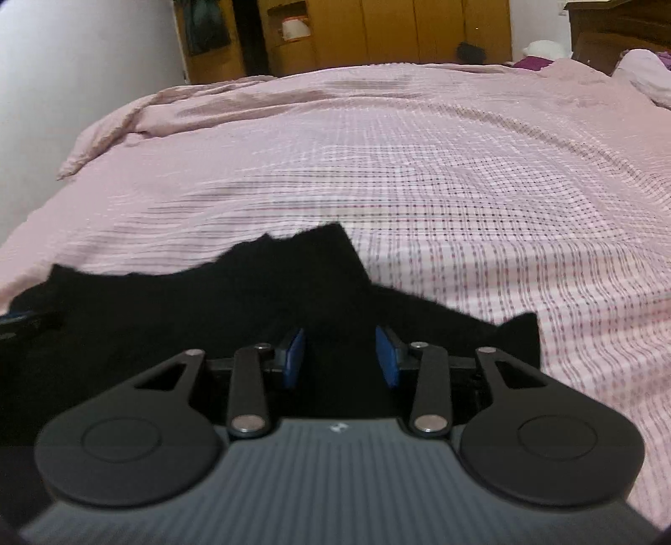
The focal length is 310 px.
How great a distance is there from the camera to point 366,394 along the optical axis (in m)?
0.118

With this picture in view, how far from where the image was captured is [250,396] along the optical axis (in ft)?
0.216

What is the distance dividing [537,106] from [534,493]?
69.9cm

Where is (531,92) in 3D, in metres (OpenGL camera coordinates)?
(0.495, 0.437, -0.614)

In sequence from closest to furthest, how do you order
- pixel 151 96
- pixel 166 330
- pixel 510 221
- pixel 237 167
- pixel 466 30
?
pixel 166 330 < pixel 510 221 < pixel 237 167 < pixel 151 96 < pixel 466 30

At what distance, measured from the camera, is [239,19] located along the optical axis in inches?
85.85

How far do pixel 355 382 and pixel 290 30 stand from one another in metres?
2.896

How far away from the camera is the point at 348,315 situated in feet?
0.484

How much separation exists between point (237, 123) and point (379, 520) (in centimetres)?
72.9

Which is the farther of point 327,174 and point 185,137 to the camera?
point 185,137

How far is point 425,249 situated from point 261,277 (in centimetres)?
10.2

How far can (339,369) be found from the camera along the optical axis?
129 mm

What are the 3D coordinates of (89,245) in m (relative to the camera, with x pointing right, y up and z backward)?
(-0.290, 0.017, -0.273)

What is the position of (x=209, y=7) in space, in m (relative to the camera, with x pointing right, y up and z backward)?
(-1.184, 2.278, -1.926)

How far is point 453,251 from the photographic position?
0.185 metres

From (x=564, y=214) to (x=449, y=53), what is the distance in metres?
2.600

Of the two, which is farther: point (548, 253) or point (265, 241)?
point (265, 241)

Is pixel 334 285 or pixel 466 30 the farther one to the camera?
pixel 466 30

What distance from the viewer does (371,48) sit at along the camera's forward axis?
6.884 ft

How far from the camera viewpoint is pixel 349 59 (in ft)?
7.144

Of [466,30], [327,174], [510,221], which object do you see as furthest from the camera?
[466,30]

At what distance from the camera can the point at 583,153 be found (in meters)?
0.297

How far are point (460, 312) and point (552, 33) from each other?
2.339 m
